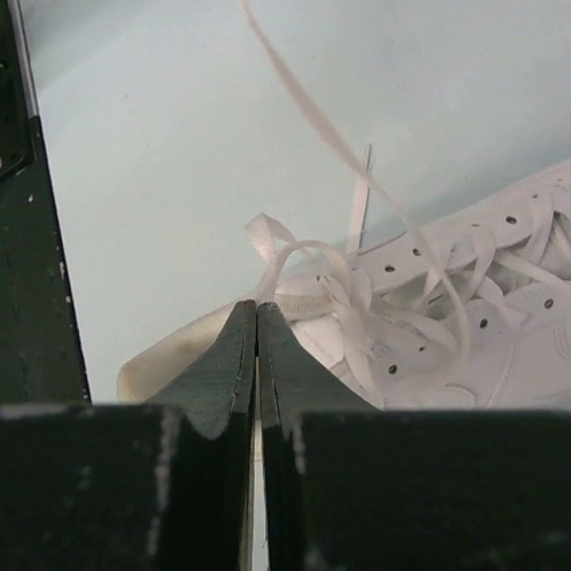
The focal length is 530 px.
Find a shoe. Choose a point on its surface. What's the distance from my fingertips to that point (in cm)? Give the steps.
Where the fingertips would meet: pixel (257, 311), depth ≈ 14.9 cm
Shoe: pixel (560, 266), depth ≈ 19.8 cm
Ahead = object depth - fingertip depth = 19.8 - 14.9 = 4.9 cm
Right of the fingertips ≈ 11.5 cm
Down from the fingertips ≈ -1.2 cm
Straight-line distance = sqrt(ahead^2 + right^2 + down^2) = sqrt(4.9^2 + 11.5^2 + (-1.2)^2) = 12.6 cm
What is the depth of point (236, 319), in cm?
12.7
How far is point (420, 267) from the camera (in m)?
0.198
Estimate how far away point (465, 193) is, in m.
0.285
